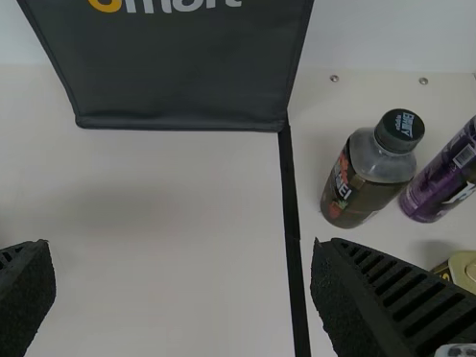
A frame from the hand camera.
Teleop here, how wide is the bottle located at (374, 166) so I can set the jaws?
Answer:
7.2 centimetres
